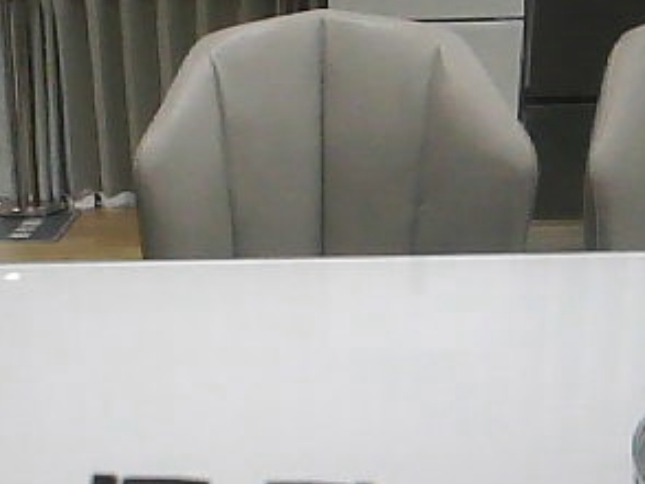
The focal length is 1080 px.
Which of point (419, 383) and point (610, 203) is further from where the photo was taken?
point (610, 203)

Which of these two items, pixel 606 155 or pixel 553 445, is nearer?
pixel 553 445

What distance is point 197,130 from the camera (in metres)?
1.306

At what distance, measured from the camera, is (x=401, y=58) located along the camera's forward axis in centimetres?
137.3

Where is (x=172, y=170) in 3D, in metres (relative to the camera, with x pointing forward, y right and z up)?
(1.275, -0.178, 0.085)

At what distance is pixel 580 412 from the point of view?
62.5 centimetres

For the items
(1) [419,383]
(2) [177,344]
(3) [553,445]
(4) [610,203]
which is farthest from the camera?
(4) [610,203]

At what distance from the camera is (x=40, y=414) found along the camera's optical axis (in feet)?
2.031

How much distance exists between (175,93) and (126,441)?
31.65 inches

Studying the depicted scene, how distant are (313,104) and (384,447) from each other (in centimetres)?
85.7

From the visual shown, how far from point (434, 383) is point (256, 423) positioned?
121 millimetres

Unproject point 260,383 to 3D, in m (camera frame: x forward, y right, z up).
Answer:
(0.663, -0.038, -0.088)

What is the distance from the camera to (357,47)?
1394mm

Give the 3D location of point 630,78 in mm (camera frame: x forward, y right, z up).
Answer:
(1326, 363, 193)

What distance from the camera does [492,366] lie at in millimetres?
694

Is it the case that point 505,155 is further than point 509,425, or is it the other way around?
point 505,155

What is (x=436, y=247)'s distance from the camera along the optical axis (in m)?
1.341

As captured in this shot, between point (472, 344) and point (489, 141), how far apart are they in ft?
1.979

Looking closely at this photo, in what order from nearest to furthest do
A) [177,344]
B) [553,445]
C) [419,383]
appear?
[553,445], [419,383], [177,344]

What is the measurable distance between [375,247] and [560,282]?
533 millimetres

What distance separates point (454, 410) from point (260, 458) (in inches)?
4.97

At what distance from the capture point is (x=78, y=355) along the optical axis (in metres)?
0.710

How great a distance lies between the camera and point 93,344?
72.7cm
